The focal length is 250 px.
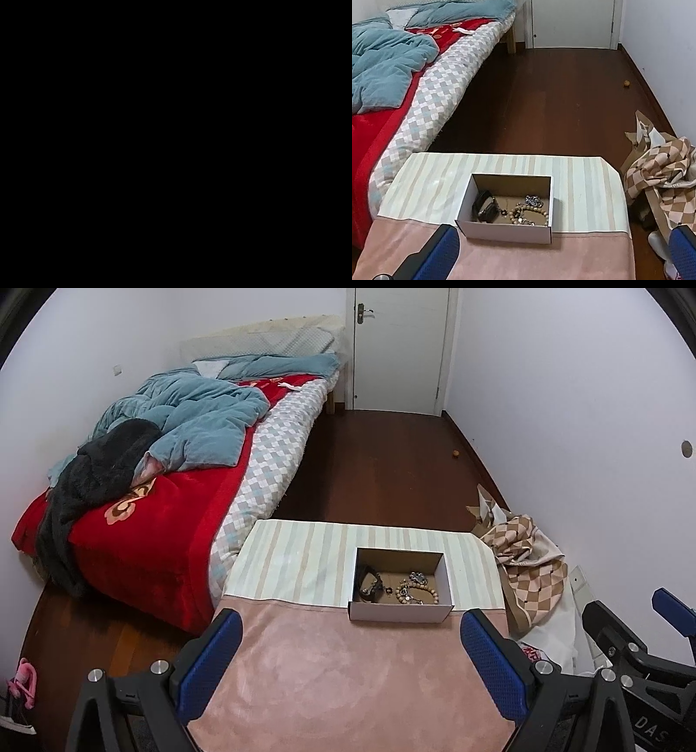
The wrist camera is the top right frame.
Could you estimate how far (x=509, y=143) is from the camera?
1.38m

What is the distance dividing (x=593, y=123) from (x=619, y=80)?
0.63m

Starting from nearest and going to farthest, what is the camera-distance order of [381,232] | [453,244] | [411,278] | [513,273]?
[411,278] → [453,244] → [513,273] → [381,232]

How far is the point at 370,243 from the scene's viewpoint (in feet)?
1.57

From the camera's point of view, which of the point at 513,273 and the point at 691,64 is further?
the point at 691,64

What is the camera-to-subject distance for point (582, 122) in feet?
4.84

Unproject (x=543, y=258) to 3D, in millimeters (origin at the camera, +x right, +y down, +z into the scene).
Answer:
(30, 222, 441)

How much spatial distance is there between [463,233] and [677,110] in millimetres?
1219

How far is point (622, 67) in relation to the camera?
2.04 m

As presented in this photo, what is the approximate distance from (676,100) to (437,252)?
1.41 m

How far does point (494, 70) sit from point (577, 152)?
3.886 feet

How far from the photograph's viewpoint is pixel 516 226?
427mm

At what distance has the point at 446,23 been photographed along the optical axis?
1.79m

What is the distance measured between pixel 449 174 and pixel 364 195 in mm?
254

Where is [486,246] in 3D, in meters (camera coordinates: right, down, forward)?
(-0.081, 0.209, 0.471)

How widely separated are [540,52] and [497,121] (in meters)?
1.17

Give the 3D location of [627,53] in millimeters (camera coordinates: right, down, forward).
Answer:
(927, -815, 2104)

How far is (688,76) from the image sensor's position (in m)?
1.03

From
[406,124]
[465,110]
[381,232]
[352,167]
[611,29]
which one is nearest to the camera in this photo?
[381,232]

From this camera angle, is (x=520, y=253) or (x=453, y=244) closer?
(x=453, y=244)

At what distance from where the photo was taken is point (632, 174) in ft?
2.78

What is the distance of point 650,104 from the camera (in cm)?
156.9

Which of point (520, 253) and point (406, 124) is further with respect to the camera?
point (406, 124)
